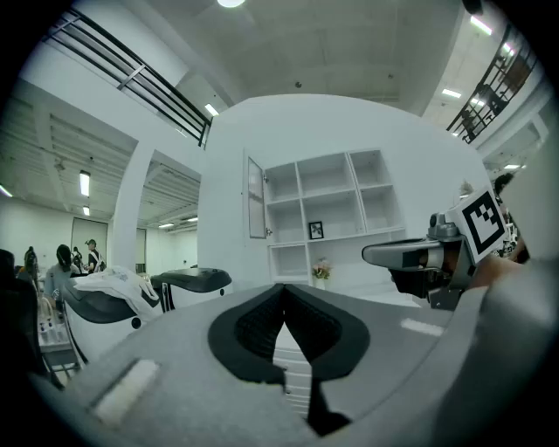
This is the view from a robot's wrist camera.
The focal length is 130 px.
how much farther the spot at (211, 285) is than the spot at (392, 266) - 0.71 m.
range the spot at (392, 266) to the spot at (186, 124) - 2.78 m.
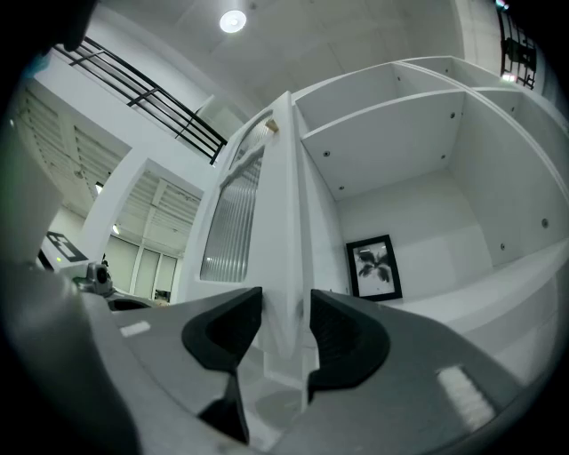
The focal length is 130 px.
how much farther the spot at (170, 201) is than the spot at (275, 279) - 1.72 m.
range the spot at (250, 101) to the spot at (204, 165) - 2.59 m.
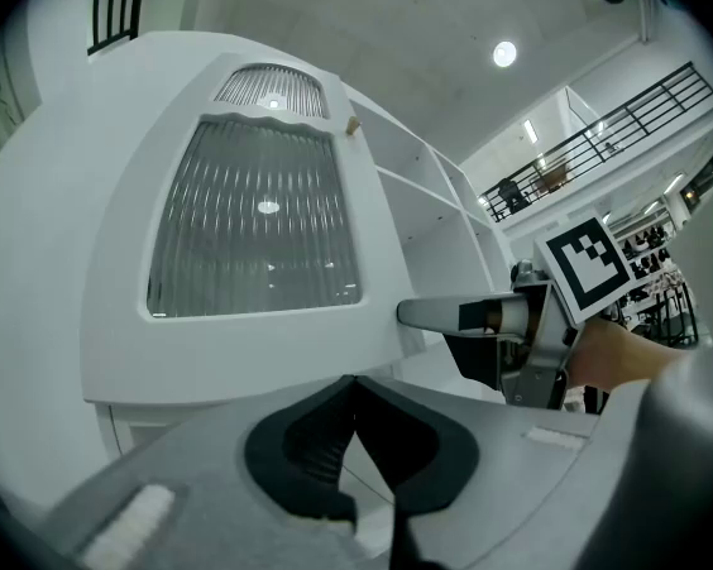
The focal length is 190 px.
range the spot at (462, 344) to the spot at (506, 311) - 0.07 m.
